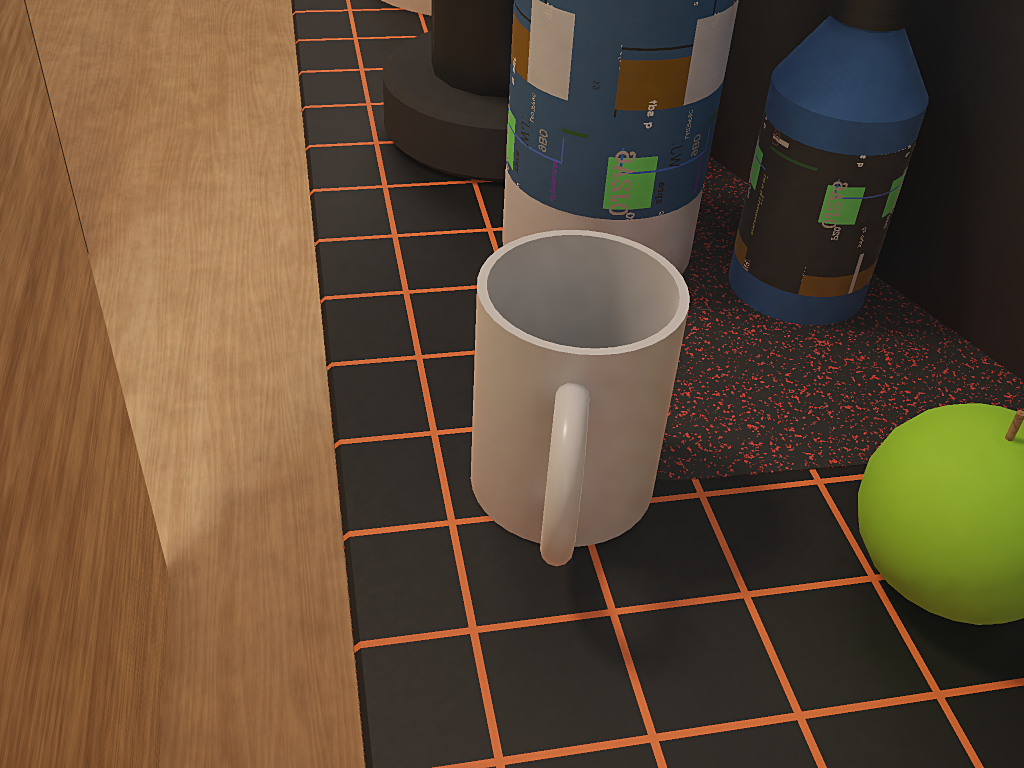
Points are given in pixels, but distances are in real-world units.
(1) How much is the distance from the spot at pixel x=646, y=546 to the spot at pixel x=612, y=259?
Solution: 0.097 metres
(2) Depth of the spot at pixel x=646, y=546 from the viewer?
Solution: 0.360 metres
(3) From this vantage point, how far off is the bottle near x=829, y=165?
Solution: 0.410 metres
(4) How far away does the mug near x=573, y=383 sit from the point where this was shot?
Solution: 0.311 metres
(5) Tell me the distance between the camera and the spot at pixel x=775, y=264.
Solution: 0.446 metres
